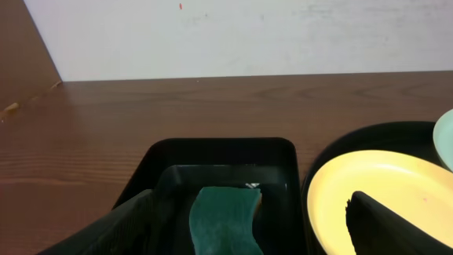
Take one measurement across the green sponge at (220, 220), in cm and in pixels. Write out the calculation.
True size ≈ 6.2 cm
Edges: (189, 220), (252, 220)
Apparent size = 252 − 189 = 63 px
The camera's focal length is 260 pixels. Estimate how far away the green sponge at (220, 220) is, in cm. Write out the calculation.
Distance from the camera = focal length × true size / apparent size = 260 × 6.2 / 63 = 25.6 cm
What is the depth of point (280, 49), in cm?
57.5
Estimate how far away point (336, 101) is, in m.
0.486
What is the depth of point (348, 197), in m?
0.290
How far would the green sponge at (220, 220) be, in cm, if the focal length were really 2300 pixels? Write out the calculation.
Distance from the camera = focal length × true size / apparent size = 2300 × 6.2 / 63 = 226.3 cm
